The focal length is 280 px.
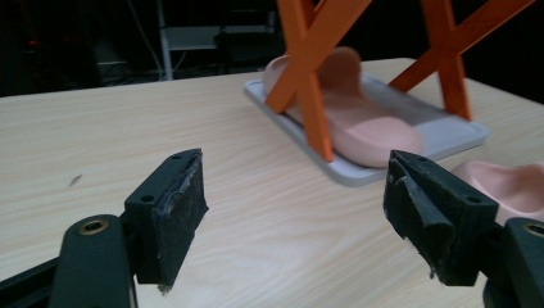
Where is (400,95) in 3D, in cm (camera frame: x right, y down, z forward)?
(20.7, -9.4, 44.6)

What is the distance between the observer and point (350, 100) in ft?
1.119

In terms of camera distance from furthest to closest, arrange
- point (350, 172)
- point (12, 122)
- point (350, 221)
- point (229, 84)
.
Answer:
point (229, 84), point (12, 122), point (350, 172), point (350, 221)

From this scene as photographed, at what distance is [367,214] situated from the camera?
240 millimetres

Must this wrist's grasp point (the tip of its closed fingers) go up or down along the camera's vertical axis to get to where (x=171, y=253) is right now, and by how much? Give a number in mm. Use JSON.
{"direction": "down", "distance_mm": 19}

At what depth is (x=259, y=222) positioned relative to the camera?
22.5 cm

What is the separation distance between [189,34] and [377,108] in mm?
1826

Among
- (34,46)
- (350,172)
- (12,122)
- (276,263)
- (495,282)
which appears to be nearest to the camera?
(495,282)

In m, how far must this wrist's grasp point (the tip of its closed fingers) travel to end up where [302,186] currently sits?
0.153

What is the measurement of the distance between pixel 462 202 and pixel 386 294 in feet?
0.476

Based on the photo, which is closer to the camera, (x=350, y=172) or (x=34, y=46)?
(x=350, y=172)

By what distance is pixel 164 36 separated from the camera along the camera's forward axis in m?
1.796

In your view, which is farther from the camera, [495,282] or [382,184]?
[382,184]

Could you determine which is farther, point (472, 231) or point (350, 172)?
point (350, 172)

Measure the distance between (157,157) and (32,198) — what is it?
10.4 centimetres

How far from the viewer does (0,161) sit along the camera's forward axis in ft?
0.869

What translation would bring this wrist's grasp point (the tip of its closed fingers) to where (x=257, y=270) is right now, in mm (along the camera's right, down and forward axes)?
(-20, 72, 77)

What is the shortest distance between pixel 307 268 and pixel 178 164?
0.143 metres

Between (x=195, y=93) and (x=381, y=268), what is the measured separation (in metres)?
0.345

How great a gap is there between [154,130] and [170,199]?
282 millimetres

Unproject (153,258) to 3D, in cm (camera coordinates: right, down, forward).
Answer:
(-3.0, 2.6, 7.0)

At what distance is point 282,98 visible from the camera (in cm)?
32.8

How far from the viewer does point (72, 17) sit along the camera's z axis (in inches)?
56.04

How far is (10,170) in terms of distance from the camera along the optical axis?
25.6cm

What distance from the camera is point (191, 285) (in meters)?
0.178

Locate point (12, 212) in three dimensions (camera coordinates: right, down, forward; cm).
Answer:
(-20.3, 4.5, 21.6)

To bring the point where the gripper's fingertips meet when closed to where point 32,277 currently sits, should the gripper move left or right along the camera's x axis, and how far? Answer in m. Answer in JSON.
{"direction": "left", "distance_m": 0.059}
